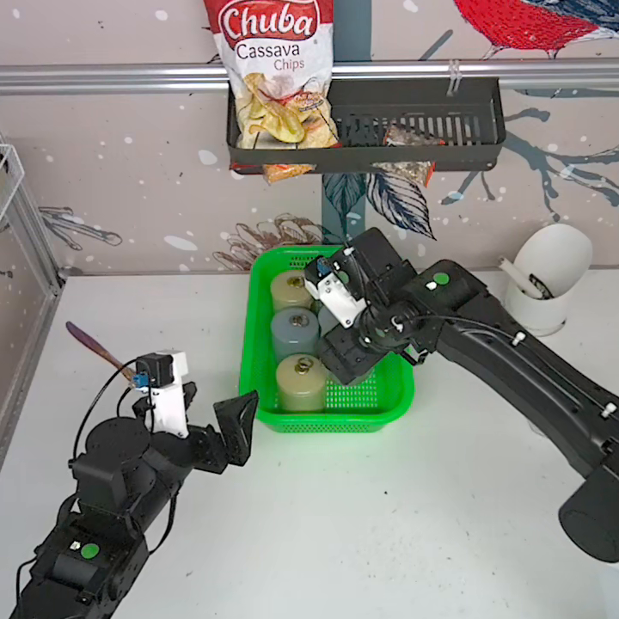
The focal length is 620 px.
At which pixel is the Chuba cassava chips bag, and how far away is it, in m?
(273, 24), 0.825 m
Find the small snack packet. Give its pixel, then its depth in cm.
(422, 172), 91.0 cm
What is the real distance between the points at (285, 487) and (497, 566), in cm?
32.0
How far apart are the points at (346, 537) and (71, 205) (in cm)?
77.1
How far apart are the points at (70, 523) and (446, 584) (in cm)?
50.9
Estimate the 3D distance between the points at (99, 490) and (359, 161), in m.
0.586
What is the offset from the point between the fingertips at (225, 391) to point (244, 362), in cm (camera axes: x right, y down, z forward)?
-0.3, -2.2, 21.8
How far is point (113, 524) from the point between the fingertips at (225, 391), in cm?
22.3
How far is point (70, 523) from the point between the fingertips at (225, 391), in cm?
23.3
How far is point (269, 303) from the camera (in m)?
1.093
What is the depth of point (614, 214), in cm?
120.4
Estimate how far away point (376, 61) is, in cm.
96.4
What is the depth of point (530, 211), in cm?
119.9
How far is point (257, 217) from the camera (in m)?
1.195
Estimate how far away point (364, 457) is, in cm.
97.1
